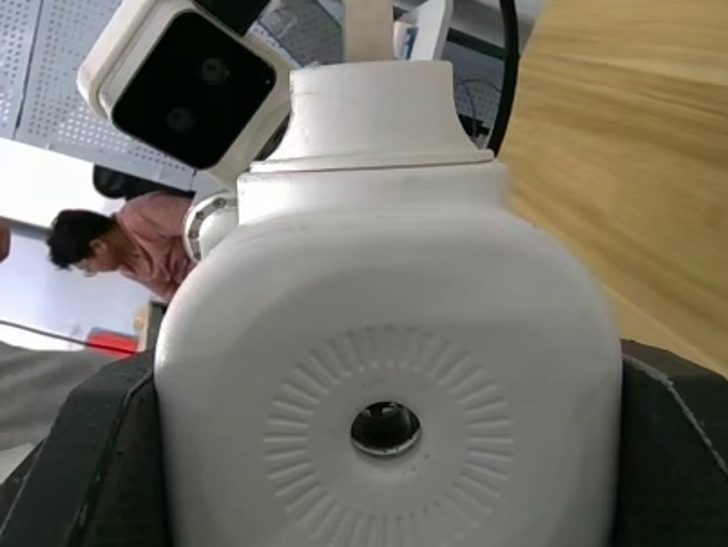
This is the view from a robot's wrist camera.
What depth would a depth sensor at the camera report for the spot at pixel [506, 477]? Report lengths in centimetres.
About 8.5 centimeters
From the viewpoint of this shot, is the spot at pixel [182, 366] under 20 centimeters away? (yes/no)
Yes
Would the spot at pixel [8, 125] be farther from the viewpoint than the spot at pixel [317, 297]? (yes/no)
Yes
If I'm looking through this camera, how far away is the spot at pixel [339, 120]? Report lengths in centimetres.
About 8.8 centimeters
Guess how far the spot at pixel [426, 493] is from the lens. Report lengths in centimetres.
About 8.5 centimeters
